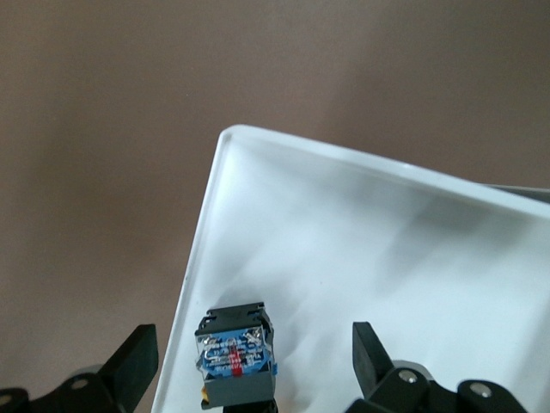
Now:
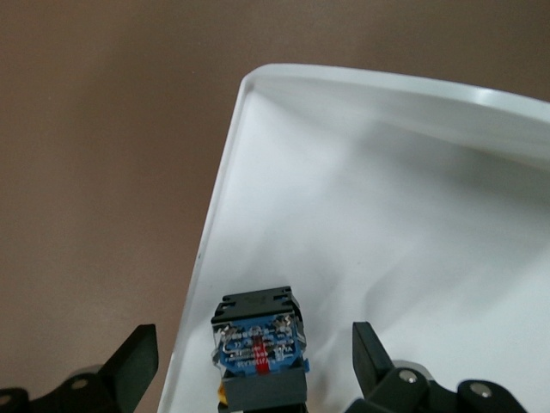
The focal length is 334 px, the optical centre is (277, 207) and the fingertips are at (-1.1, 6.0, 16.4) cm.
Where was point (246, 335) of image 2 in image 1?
[223, 345]
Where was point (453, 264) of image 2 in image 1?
[402, 283]
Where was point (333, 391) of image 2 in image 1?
[301, 389]
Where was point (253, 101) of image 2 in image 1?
[232, 149]
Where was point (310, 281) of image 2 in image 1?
[280, 298]
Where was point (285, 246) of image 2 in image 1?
[259, 269]
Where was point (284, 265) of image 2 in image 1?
[259, 285]
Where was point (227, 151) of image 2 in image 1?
[209, 190]
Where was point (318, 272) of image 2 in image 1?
[287, 290]
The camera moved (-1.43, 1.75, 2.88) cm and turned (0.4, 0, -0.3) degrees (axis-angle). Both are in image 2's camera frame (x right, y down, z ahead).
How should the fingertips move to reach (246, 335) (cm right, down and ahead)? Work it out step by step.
In image 1: (223, 345)
Lens distortion: small
Without the rotation = (223, 345) rotated by (-0.4, 0, 0.3) degrees = (222, 347)
Parallax in x = 222 − 246 = -24 px
Pixels from centre = 222 − 277 = -55 px
Depth = (focal length × move right − pixels from centre × move ahead) / parallax = (334 × (-1.43) − (-55) × 2.88) / (-24) = (-477.62 − (-158.4)) / (-24) = -319.22 / (-24) = 13.3 cm
Right of the camera = (x − centre x) × depth / focal length = (246 − 277) × 13.3 / 334 = -1.2 cm
Down from the camera = (y − centre y) × depth / focal length = (335 − 207) × 13.3 / 334 = 5.1 cm
From the fingertips = (right, down, depth) − fingertips = (-1.2, 5.1, 13.3) − (-1.1, 6.0, 16.4) = (-0.1, -0.9, -3.1) cm
Between the fingers? maybe
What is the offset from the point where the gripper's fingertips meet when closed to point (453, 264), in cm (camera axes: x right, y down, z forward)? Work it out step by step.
In image 1: (402, 283)
Lens distortion: small
Without the rotation = (402, 283) rotated by (-0.4, 0, 0.3) degrees = (402, 286)
Parallax in x = 402 − 453 = -51 px
Pixels from centre = 402 − 277 = 125 px
Depth = (focal length × move right − pixels from centre × move ahead) / parallax = (334 × (-1.43) − 125 × 2.88) / (-51) = (-477.62 − 360) / (-51) = -837.62 / (-51) = 16.4 cm
Right of the camera = (x − centre x) × depth / focal length = (453 − 277) × 16.4 / 334 = 8.6 cm
Down from the camera = (y − centre y) × depth / focal length = (264 − 207) × 16.4 / 334 = 2.8 cm
From the fingertips = (right, down, depth) − fingertips = (8.6, 2.8, 16.4) − (-1.1, 6.0, 16.4) = (9.7, -3.2, 0.0) cm
Between the fingers? no
